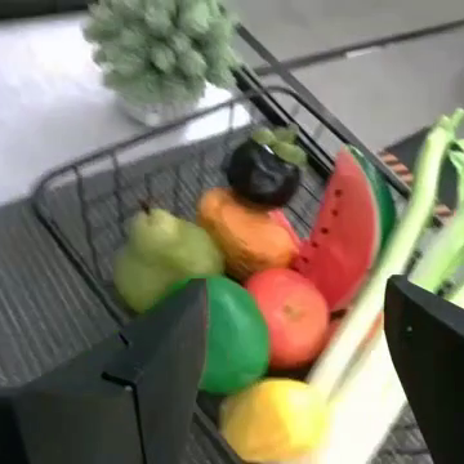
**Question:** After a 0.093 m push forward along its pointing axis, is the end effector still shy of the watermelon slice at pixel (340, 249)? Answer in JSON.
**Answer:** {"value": true}

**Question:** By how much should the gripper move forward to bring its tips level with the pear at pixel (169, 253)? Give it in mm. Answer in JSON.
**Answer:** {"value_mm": 163}

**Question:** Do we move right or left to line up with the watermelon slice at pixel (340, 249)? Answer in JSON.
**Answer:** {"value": "right"}

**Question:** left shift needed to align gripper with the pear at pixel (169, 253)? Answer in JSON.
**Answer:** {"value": true}

